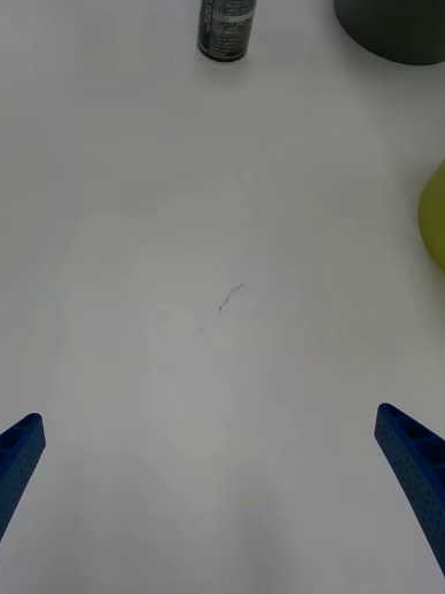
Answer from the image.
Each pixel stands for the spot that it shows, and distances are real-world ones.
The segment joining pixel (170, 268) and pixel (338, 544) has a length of 22.3 centimetres.
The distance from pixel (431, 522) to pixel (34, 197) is 33.8 centimetres.
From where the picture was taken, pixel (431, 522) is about 12.6 centimetres away.
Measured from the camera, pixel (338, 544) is 29.3 centimetres away.
